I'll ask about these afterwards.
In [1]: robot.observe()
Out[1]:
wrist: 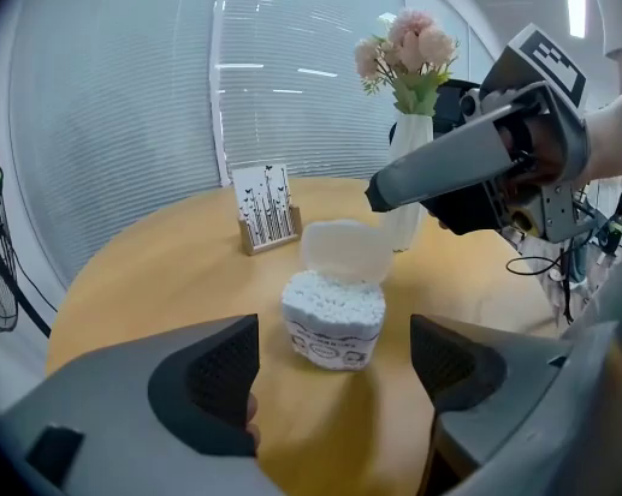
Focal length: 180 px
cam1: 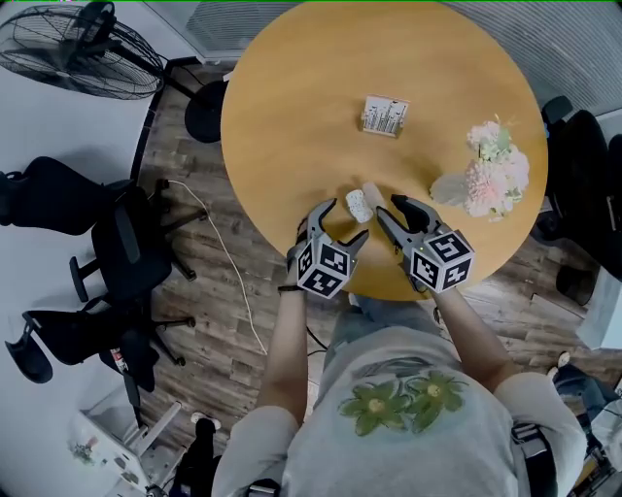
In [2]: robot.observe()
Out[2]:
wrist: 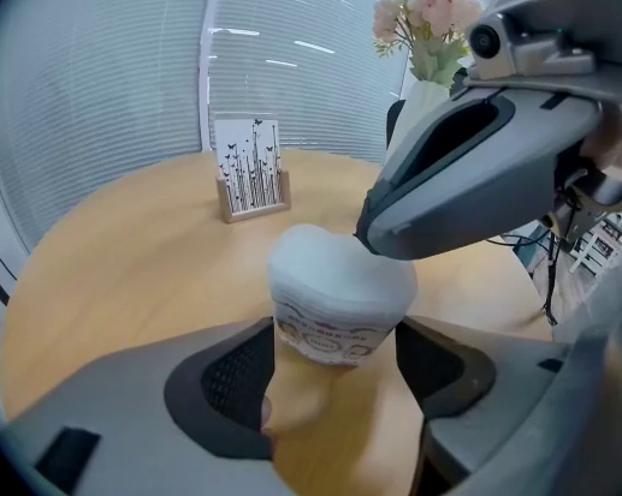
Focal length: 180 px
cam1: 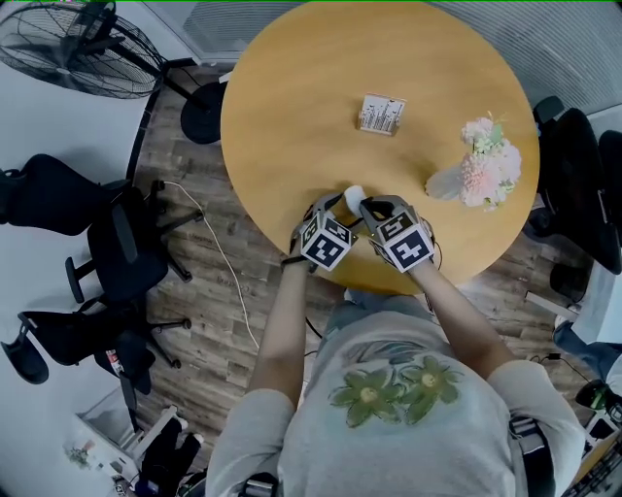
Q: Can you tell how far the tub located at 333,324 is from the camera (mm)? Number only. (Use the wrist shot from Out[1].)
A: 107
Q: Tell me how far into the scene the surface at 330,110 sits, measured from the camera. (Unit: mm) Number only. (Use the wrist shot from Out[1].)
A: 759
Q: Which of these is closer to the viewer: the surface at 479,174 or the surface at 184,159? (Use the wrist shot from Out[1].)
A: surface at 479,174
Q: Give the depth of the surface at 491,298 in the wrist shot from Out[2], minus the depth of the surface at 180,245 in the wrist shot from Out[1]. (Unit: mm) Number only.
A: -180
